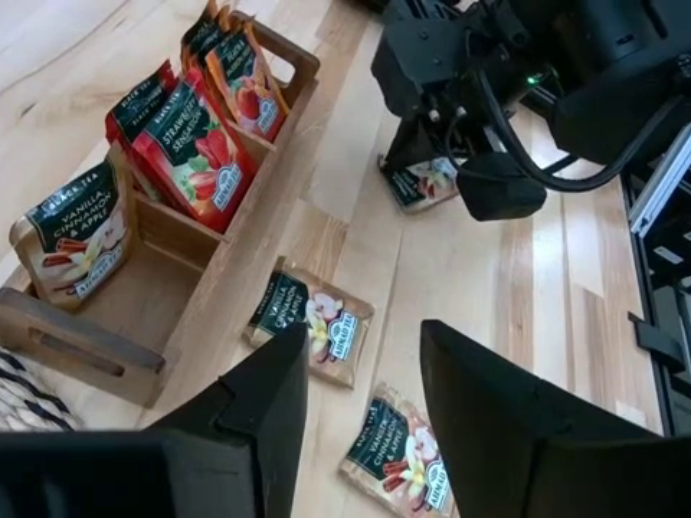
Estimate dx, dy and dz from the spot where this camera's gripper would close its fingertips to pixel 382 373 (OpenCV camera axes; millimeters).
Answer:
(18, 55, 197)

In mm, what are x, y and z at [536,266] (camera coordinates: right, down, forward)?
(174, 7, 433)

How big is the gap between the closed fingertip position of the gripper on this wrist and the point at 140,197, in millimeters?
170

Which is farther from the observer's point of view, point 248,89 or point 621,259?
point 621,259

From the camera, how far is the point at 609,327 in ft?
1.449

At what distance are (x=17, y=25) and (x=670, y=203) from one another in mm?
733

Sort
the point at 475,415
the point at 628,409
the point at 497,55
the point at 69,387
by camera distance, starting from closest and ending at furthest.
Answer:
1. the point at 475,415
2. the point at 69,387
3. the point at 497,55
4. the point at 628,409

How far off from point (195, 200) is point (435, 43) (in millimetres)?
179

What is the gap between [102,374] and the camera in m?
0.208

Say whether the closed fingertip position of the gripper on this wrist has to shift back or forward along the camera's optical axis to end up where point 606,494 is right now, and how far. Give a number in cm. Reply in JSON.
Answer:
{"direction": "back", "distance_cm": 6.2}

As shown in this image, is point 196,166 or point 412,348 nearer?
point 196,166

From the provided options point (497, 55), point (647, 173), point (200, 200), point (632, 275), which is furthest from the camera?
point (647, 173)

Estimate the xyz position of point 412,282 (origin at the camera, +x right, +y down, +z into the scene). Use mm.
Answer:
(50, 18, 356)

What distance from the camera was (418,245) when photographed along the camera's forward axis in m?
0.377

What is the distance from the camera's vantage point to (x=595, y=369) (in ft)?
1.325

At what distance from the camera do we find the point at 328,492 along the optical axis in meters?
0.255

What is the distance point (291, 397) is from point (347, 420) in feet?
0.701

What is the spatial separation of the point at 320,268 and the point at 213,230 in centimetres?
9.9

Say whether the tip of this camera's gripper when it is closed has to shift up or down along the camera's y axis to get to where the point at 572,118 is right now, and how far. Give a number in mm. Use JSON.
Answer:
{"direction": "up", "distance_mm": 88}

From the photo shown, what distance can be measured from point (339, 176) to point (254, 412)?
32.1 centimetres

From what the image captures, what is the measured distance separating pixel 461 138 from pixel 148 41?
246mm

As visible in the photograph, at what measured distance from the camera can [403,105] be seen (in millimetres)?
289

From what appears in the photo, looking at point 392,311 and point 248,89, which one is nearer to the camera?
point 248,89

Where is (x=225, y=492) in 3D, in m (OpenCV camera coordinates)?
(-0.012, 0.023, 0.045)

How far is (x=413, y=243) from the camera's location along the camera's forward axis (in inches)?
14.80

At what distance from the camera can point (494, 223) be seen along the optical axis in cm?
43.6

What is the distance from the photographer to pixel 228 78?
0.284 metres
